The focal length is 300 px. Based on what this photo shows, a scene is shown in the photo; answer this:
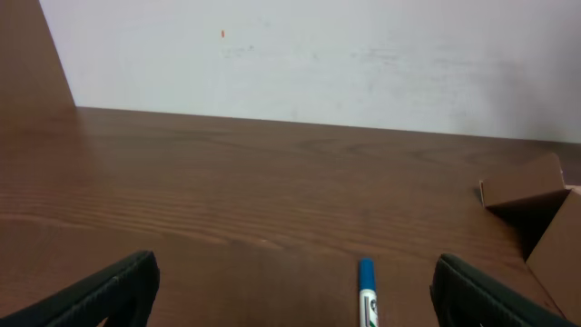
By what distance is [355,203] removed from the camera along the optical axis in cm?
40.1

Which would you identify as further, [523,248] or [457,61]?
[457,61]

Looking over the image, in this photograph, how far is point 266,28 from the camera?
541 millimetres

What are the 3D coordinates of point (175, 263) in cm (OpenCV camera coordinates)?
(-12.1, 10.3, 30.3)

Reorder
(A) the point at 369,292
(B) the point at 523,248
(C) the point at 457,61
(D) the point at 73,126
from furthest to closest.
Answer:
1. (D) the point at 73,126
2. (C) the point at 457,61
3. (B) the point at 523,248
4. (A) the point at 369,292

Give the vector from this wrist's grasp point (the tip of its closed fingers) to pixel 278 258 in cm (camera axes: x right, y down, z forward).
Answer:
(-1.5, 6.7, 21.9)

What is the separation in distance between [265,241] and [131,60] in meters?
0.503

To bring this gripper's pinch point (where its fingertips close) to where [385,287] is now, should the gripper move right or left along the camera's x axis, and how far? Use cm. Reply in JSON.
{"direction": "right", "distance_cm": 9.2}

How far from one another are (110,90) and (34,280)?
1.573ft

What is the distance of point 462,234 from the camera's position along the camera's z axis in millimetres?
354

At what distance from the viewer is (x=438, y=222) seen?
370 mm

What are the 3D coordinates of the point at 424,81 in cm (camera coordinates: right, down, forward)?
(24.8, -15.6, 55.4)

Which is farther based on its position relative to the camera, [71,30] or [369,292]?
[71,30]

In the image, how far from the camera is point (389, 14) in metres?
0.506

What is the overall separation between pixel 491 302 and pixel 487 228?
14.25 inches

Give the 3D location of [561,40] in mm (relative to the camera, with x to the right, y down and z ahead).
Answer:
(455, -209, 495)

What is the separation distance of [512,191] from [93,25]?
759 millimetres

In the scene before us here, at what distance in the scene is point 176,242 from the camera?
12.90 inches

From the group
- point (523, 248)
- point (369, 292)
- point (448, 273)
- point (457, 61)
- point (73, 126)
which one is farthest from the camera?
point (73, 126)

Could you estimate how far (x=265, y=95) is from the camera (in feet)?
1.990

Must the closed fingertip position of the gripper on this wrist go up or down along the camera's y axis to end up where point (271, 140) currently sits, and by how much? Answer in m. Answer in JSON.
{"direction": "up", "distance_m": 0.078}

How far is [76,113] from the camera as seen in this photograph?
2.098 feet

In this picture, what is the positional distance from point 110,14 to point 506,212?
2.449 feet

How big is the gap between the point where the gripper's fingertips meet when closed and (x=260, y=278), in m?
0.214

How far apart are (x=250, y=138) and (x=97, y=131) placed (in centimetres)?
30.0

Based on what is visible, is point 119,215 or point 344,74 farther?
point 344,74

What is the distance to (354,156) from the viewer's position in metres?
0.511
